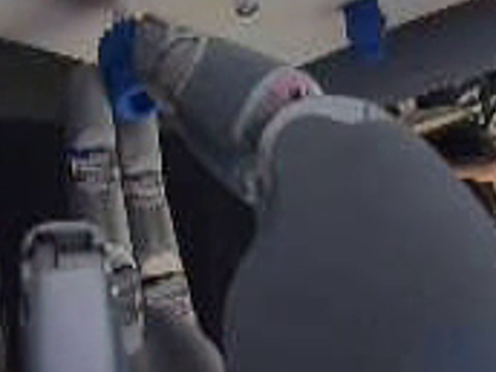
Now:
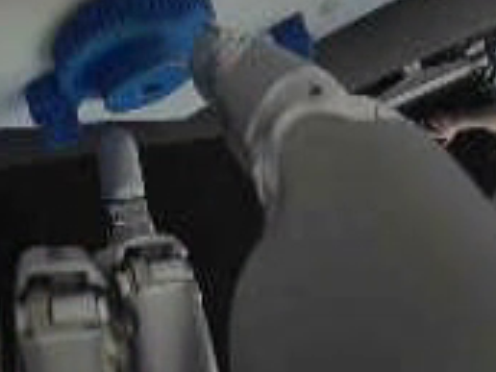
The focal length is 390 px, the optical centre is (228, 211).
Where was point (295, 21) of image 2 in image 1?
[371, 2]
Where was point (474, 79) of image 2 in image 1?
[467, 124]
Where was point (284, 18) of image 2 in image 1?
out of view
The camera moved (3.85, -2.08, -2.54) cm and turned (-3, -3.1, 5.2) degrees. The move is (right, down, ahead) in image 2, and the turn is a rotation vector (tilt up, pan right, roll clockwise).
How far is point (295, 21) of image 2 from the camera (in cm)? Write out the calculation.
Match in image 1: (371, 2)
Lens distortion: too large to triangulate
Estimated depth: about 19.1 cm
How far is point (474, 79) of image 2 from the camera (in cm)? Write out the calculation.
Match in image 1: (467, 124)
Lens distortion: too large to triangulate
Estimated depth: about 134.6 cm
